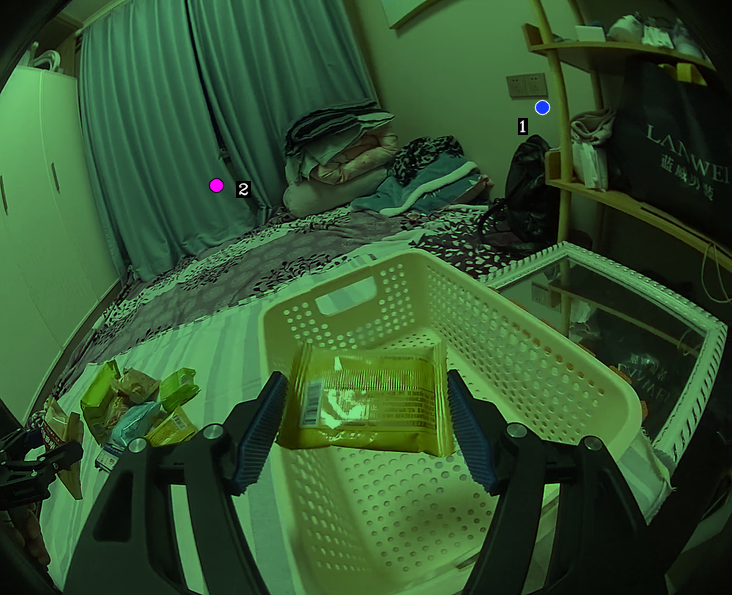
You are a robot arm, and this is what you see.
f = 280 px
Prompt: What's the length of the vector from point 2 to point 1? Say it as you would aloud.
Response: one thousand five hundred seventy-one millimetres

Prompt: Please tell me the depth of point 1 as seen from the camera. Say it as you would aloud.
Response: six hundred seven millimetres

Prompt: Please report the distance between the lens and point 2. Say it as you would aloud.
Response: one thousand three hundred seventeen millimetres

